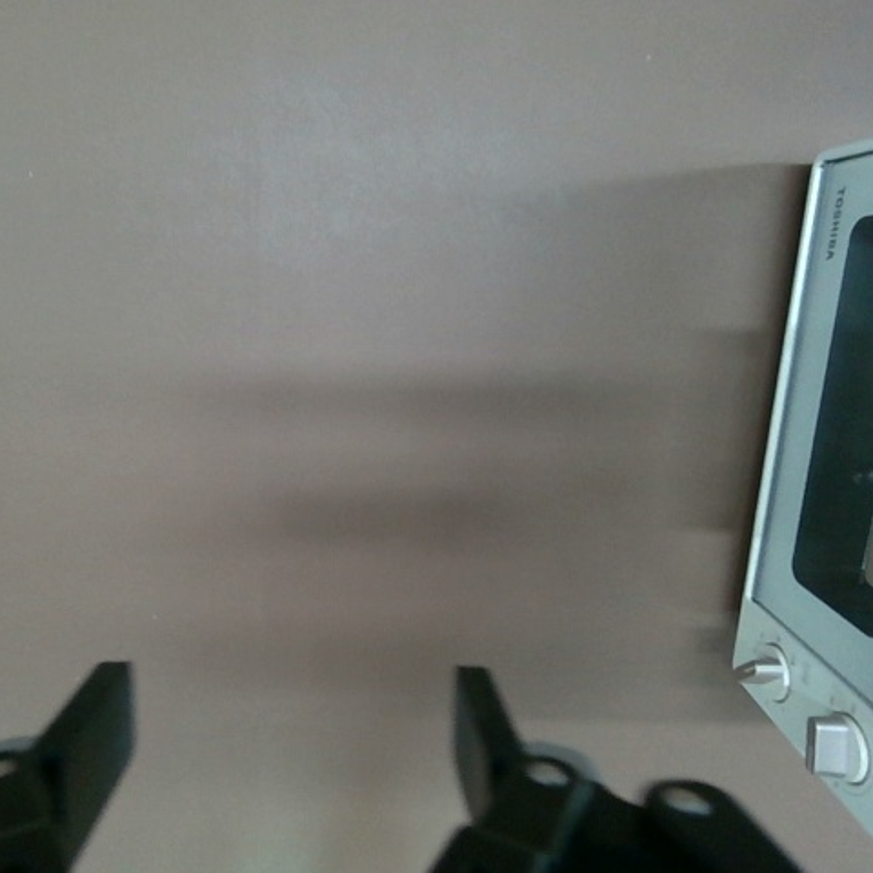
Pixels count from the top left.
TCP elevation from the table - 0.365 metres
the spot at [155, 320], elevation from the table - 0.000 metres
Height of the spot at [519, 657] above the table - 0.000 metres
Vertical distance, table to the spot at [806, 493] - 0.055 metres
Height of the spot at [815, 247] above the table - 0.032 metres
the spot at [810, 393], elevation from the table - 0.044 metres
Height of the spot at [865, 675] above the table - 0.153 metres
